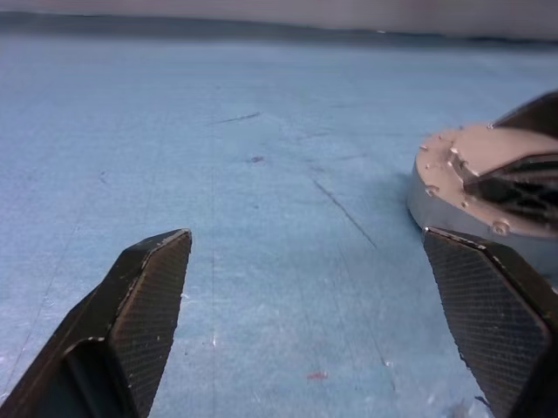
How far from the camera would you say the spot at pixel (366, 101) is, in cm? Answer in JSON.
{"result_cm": 32.4}
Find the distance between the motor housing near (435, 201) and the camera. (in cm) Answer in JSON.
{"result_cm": 17.5}
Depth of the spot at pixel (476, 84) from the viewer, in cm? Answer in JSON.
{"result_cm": 38.4}
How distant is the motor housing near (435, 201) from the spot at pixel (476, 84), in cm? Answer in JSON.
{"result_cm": 28.9}
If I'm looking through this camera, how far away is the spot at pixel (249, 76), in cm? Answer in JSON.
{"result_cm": 35.0}
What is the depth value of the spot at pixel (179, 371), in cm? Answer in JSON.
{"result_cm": 12.8}
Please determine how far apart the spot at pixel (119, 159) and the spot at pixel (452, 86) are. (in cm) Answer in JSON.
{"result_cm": 34.5}
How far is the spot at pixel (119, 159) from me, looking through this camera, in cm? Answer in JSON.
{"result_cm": 22.8}
